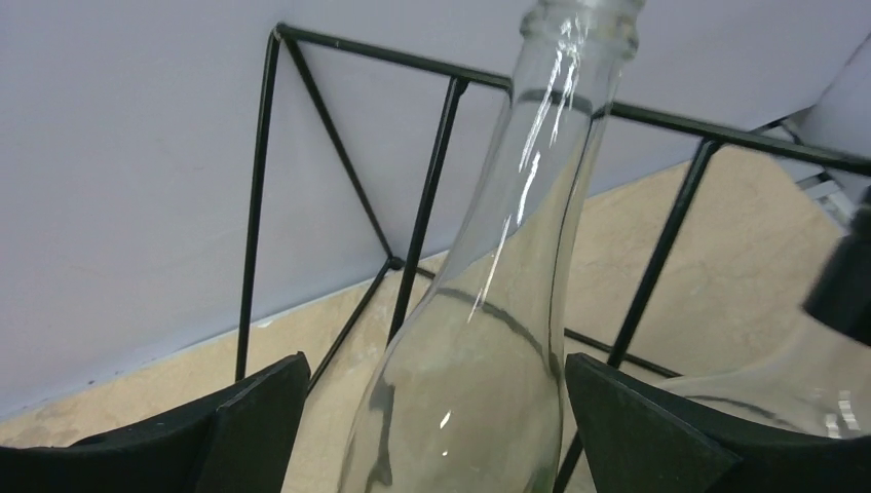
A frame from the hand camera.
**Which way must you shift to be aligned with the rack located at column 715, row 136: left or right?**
It's right for the rack located at column 715, row 136.

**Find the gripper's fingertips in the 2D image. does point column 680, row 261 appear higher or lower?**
In the 2D image, point column 680, row 261 appears higher than the gripper's fingertips.

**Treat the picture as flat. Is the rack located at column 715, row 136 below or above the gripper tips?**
The rack located at column 715, row 136 appears above the gripper tips in the picture.

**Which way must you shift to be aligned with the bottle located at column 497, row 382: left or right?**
It's right for the bottle located at column 497, row 382.

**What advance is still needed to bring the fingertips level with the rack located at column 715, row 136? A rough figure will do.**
The rack located at column 715, row 136: 3 cm.

